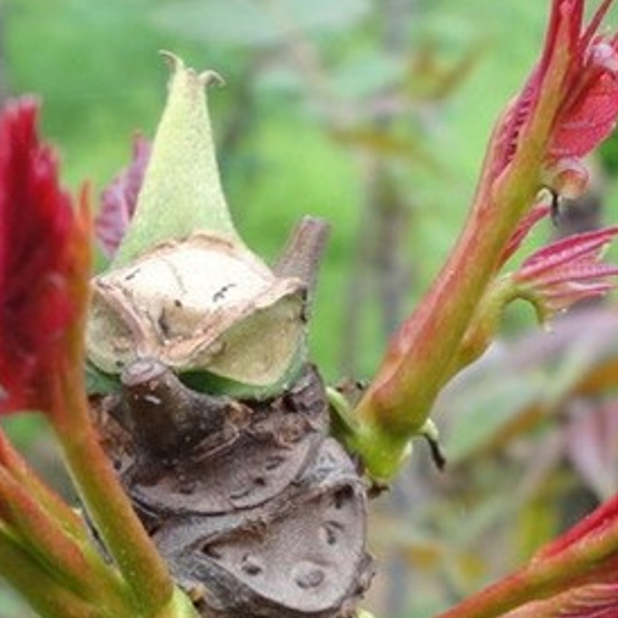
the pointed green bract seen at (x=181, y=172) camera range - 11 inches
